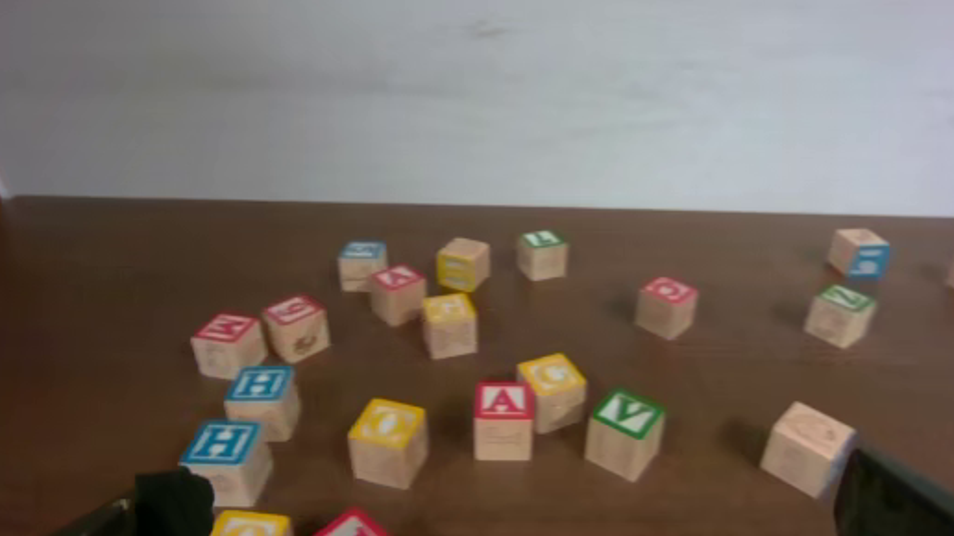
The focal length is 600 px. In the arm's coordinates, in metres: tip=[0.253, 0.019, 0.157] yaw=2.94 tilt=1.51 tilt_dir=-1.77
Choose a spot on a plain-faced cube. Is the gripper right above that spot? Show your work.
Plain-faced cube: pixel (810, 442)
Going straight down, the gripper lands: below the picture
Offset right in the picture ≈ 0.156 m
Offset up in the picture ≈ 0.156 m
Picture right, in the arm's axes = (cos(yaw), sin(yaw)) = (cos(2.94), sin(2.94)) = (-0.980, 0.200)
Picture up, in the arm's axes = (-sin(yaw), cos(yaw)) = (-0.200, -0.980)
Move = offset right × picture right + offset up × picture up = 0.156 × (-0.980, 0.200) + 0.156 × (-0.200, -0.980) = (-0.184, -0.122) m
Target = tip + move = (0.253, 0.019) + (-0.184, -0.122) = (0.069, -0.103) m
Distance to move = √((-0.184)² + (-0.122)²) = 0.221 m
Lined up (within 0.02 m)? 0.221 ≥ 0.02, so no
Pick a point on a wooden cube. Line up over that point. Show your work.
Wooden cube: pixel (387, 435)
Going straight down, the gripper lands: below the picture
Offset right in the picture ≈ -0.057 m
Offset up in the picture ≈ 0.157 m
Picture right, in the arm's axes = (cos(yaw), sin(yaw)) = (cos(2.94), sin(2.94)) = (-0.980, 0.200)
Picture up, in the arm's axes = (-sin(yaw), cos(yaw)) = (-0.200, -0.980)
Move = offset right × picture right + offset up × picture up = -0.057 × (-0.980, 0.200) + 0.157 × (-0.200, -0.980) = (0.024, -0.165) m
Target = tip + move = (0.253, 0.019) + (0.024, -0.165) = (0.277, -0.146) m
Distance to move = √(0.024² + (-0.165)²) = 0.167 m
Lined up before the move (within 0.02 m)? 0.167 ≥ 0.02, so no
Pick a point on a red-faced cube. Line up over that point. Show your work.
Red-faced cube: pixel (507, 405)
Going straight down, the gripper lands: below the picture
Offset right in the picture ≈ 0.003 m
Offset up in the picture ≈ 0.180 m
Picture right, in the arm's axes = (cos(yaw), sin(yaw)) = (cos(2.94), sin(2.94)) = (-0.980, 0.200)
Picture up, in the arm's axes = (-sin(yaw), cos(yaw)) = (-0.200, -0.980)
Move = offset right × picture right + offset up × picture up = 0.003 × (-0.980, 0.200) + 0.180 × (-0.200, -0.980) = (-0.039, -0.176) m
Target = tip + move = (0.253, 0.019) + (-0.039, -0.176) = (0.214, -0.157) m
Distance to move = √((-0.039)² + (-0.176)²) = 0.180 m
Lined up before the move (within 0.02 m)? 0.180 ≥ 0.02, so no
